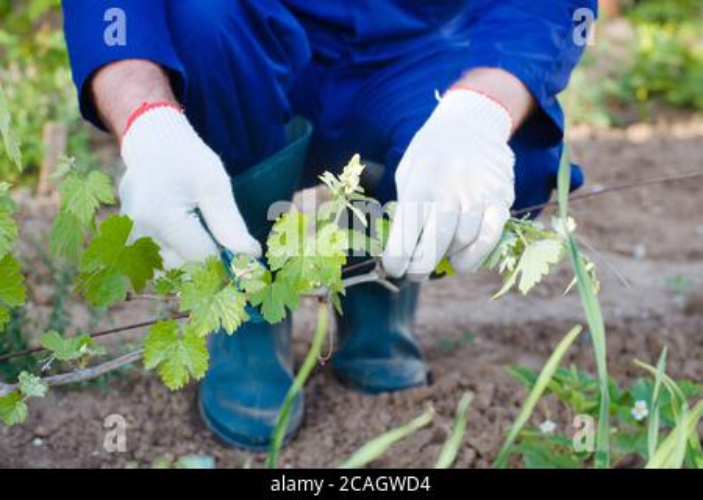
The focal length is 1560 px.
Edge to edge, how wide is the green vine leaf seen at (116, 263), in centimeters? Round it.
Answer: Around 7 cm, I'd say.
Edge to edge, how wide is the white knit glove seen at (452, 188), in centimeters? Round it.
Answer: Around 11 cm, I'd say.
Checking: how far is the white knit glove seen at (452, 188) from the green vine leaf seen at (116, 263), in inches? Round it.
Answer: About 13 in.
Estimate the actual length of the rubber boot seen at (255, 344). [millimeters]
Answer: That's around 350 mm.
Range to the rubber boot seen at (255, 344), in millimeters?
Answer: 1664 mm from the camera.
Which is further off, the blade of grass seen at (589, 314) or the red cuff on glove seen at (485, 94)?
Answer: The red cuff on glove is deeper.
